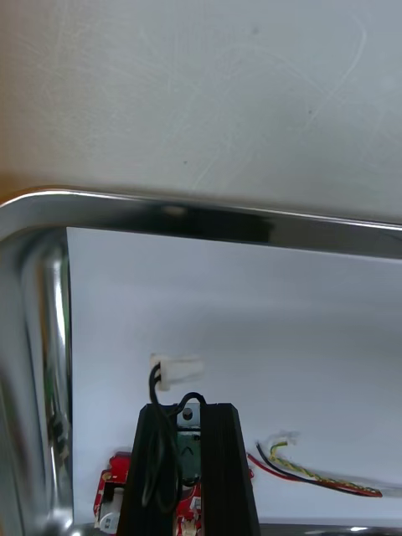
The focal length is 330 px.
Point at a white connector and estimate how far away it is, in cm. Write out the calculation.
Position in the image: (171, 371)
Edges: (161, 372), (202, 372)
Size in the image = 202 − 161 = 41 px
Physical size ≈ 2.0 cm
Depth = focal length × physical size ÷ size in the image = 330 × 2.0 ÷ 41 = 16.1 cm
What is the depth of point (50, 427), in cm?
16.5
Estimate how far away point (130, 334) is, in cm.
15.1
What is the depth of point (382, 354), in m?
0.167
